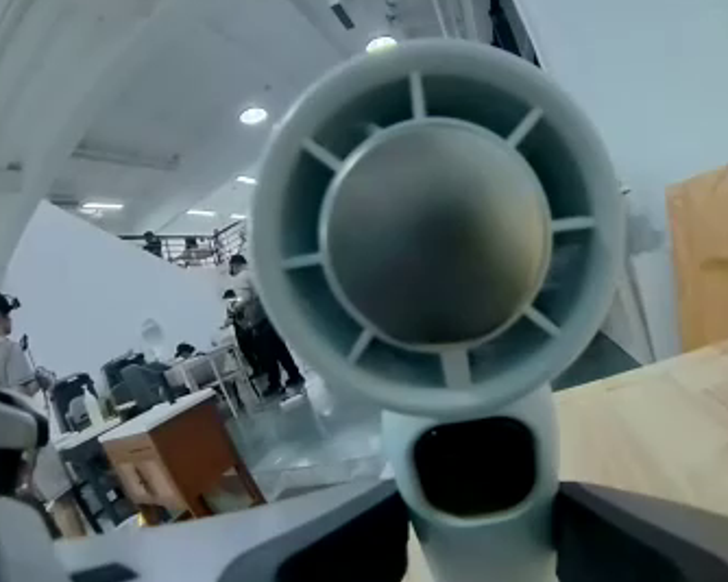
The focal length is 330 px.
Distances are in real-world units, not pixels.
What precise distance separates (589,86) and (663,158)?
0.72 meters

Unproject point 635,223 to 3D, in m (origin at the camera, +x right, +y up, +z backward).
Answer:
(1.184, 0.352, -1.145)

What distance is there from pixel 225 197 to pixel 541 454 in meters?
7.61

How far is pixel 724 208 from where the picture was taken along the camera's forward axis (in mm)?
470

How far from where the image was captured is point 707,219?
0.54 m

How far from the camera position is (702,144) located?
1.879 ft

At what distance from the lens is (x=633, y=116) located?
933 millimetres

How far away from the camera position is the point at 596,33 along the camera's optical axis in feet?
3.28

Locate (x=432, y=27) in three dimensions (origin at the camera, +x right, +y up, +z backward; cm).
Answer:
(78.0, 437.9, -476.5)

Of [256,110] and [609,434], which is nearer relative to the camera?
[609,434]

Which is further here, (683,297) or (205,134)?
(205,134)

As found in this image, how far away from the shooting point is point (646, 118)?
844mm

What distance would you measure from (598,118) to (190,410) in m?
2.39

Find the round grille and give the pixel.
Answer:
(437, 249)

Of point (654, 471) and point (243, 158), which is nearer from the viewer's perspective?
point (654, 471)

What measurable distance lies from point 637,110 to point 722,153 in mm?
511

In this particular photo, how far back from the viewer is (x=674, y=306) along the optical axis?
0.79 m

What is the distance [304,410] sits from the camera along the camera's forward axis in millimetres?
2639
